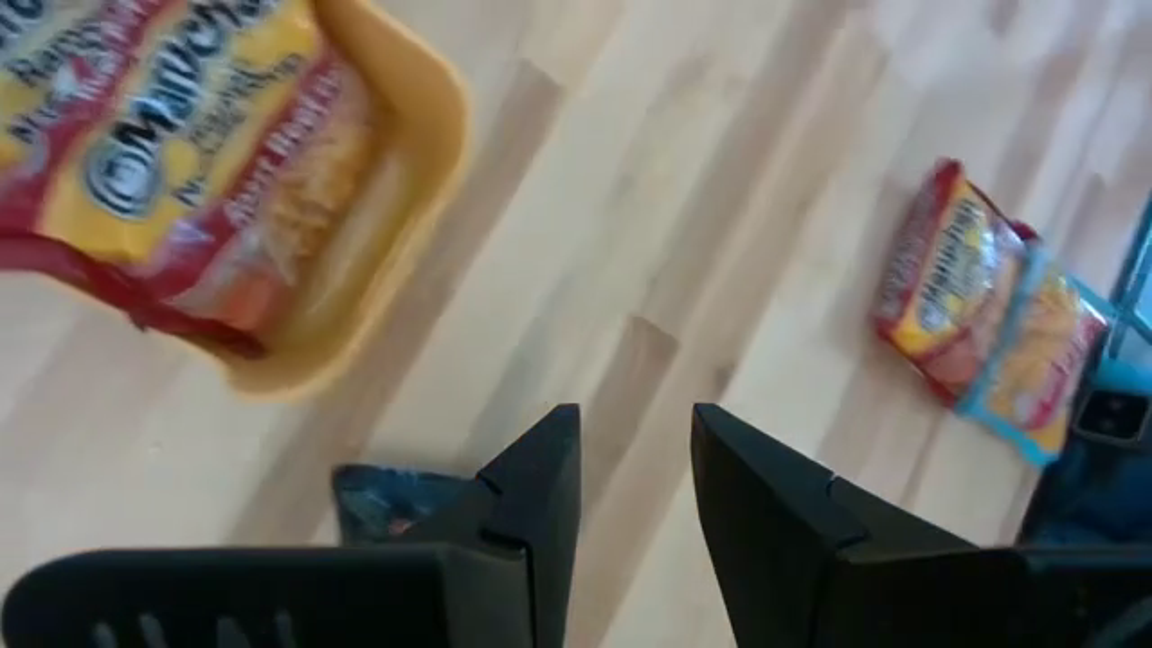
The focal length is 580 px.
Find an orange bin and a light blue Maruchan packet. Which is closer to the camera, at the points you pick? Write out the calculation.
Orange bin: at (362, 269), depth ≈ 27.4 cm
Light blue Maruchan packet: at (1017, 398), depth ≈ 41.2 cm
Depths: 27.4 < 41.2
Closer to the camera: orange bin
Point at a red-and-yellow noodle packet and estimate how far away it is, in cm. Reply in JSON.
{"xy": [189, 146], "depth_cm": 19.8}
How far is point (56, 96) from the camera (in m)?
0.173
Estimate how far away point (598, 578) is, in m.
0.332
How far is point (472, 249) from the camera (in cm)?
30.2
